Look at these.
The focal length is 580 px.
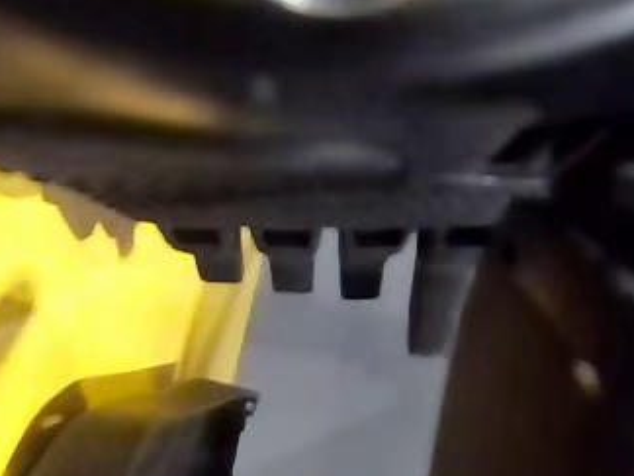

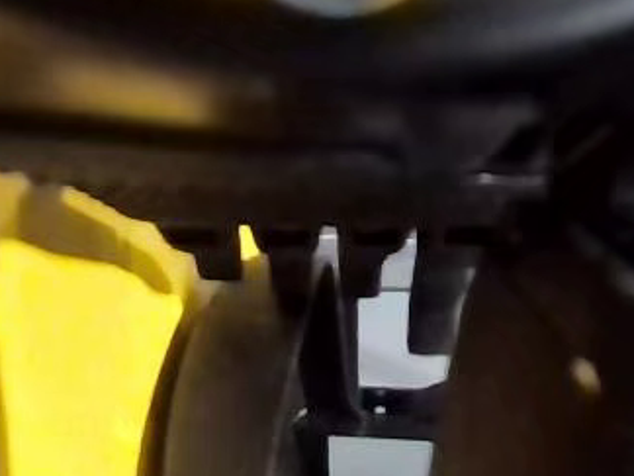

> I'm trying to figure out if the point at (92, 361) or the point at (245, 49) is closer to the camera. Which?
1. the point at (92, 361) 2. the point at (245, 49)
2
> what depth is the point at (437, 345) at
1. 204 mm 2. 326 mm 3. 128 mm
3
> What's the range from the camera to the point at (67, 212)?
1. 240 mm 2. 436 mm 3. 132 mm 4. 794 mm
3
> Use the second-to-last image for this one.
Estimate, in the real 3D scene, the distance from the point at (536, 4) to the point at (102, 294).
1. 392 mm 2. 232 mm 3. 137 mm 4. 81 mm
2
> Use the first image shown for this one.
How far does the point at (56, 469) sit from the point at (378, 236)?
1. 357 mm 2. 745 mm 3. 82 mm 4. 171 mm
4
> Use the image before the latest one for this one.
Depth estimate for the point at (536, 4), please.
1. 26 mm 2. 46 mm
2
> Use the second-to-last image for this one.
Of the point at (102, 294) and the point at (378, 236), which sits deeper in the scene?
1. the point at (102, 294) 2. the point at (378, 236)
1
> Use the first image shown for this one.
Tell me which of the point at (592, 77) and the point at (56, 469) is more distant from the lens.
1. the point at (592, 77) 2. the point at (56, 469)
2
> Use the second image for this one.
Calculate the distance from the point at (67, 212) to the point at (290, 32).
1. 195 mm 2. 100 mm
2
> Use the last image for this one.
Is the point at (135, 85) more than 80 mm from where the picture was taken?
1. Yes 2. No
2
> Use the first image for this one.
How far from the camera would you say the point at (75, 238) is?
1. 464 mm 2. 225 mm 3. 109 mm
2
